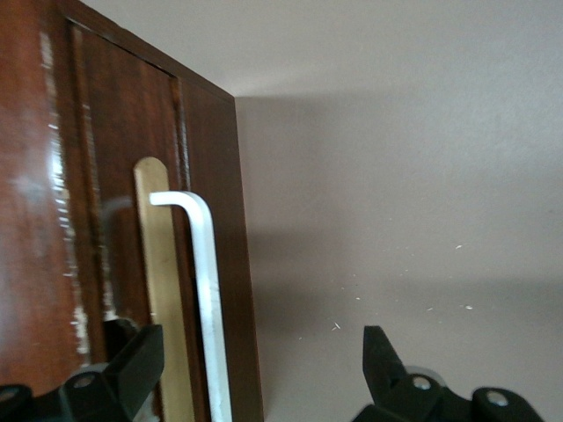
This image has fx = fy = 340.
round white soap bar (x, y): Can't see any round white soap bar.
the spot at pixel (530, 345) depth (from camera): 293 mm.
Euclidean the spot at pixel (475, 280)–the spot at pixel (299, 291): 161 mm.
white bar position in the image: (208, 289)
